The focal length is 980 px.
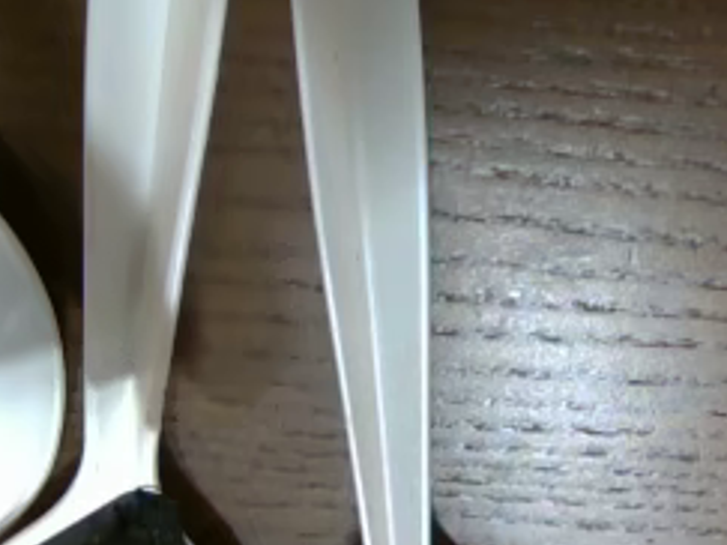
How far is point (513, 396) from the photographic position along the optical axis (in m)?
0.11

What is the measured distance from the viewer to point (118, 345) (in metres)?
0.11

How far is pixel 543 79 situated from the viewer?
0.09m

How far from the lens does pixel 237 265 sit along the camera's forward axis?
0.11m

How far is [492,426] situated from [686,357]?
24mm

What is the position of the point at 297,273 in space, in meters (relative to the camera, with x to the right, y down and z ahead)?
(-0.006, 0.000, 0.106)

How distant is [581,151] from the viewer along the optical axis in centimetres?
9.5

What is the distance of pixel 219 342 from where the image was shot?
112 millimetres

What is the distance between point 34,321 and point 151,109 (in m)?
0.03

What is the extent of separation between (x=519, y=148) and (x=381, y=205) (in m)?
0.01

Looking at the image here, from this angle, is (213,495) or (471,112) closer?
(471,112)

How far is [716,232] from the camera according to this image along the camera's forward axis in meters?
0.10

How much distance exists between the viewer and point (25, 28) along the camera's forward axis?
0.309 ft

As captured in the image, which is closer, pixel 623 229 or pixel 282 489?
pixel 623 229

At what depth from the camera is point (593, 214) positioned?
99mm

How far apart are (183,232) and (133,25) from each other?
0.072 ft

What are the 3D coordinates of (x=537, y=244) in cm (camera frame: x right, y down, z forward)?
(1.8, -0.3, 10.1)

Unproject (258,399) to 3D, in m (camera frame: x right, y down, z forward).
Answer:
(-0.011, 0.014, 0.116)

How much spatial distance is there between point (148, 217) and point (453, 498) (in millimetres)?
50

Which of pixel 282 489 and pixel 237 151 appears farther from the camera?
pixel 282 489
